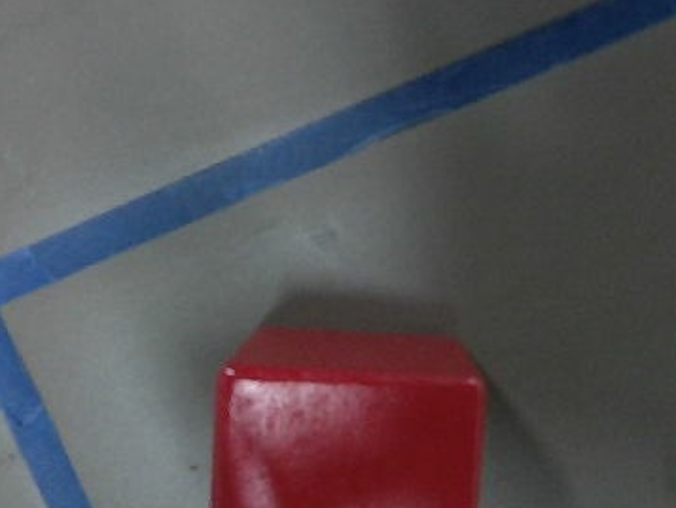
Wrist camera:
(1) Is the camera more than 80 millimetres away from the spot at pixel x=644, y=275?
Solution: yes
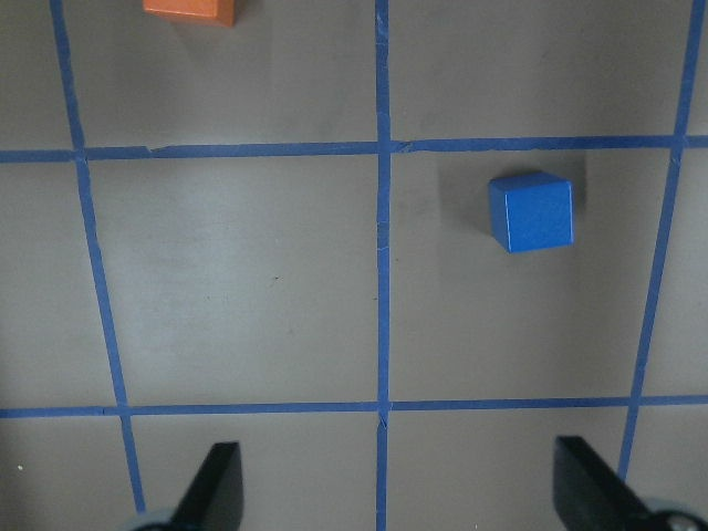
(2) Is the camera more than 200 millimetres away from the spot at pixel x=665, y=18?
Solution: yes
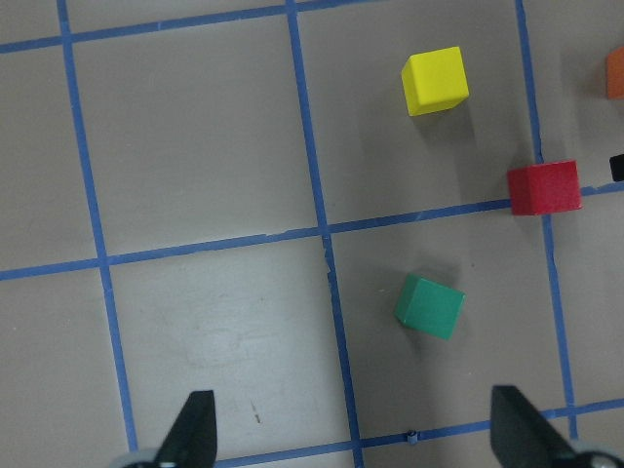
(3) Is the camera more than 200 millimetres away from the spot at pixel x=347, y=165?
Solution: yes
